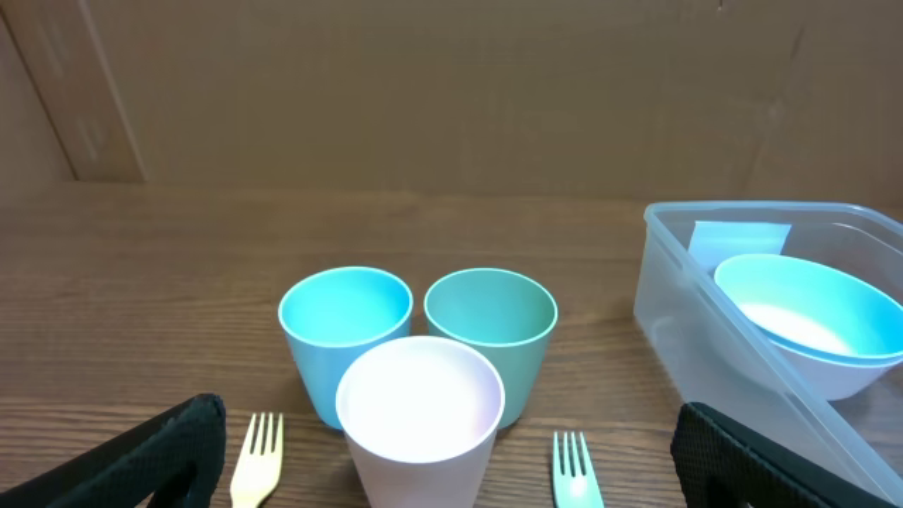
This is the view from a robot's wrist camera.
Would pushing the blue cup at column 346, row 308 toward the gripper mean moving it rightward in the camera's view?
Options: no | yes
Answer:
yes
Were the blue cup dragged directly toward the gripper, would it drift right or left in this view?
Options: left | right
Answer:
right
